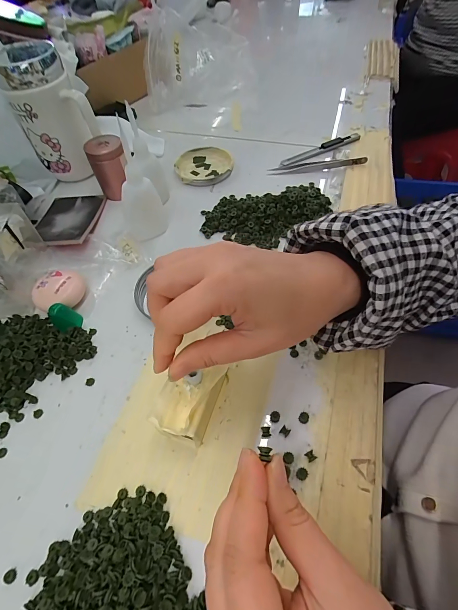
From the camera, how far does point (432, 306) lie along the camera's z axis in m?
0.24

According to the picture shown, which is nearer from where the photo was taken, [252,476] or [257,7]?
[252,476]

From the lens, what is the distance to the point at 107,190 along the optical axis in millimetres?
400

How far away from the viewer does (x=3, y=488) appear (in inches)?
8.89

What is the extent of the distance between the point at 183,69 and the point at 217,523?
25.33 inches

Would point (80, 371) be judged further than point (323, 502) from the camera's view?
Yes

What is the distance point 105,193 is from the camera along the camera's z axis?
0.41 m

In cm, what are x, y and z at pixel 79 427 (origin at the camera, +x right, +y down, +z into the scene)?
(-11.9, 9.8, 24.6)

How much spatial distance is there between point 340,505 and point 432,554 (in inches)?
3.97

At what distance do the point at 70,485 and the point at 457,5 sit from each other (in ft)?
4.57

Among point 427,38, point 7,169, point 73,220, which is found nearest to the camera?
point 73,220

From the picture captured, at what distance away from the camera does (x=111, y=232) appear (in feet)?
1.20

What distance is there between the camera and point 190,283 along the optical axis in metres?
0.19

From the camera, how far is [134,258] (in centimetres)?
33.7

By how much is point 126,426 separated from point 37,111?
0.37m

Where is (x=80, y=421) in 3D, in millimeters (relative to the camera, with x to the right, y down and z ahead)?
(-119, 94, 249)

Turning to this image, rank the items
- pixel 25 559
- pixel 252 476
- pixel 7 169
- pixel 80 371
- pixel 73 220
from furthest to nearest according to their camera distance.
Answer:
pixel 7 169, pixel 73 220, pixel 80 371, pixel 25 559, pixel 252 476

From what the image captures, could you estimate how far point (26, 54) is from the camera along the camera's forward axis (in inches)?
13.73

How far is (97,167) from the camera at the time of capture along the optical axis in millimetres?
374

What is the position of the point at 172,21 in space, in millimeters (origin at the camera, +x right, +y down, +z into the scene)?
(-92, -461, 503)

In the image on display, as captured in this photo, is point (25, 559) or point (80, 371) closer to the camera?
point (25, 559)

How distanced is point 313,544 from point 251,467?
41 millimetres

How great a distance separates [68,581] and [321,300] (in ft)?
0.75
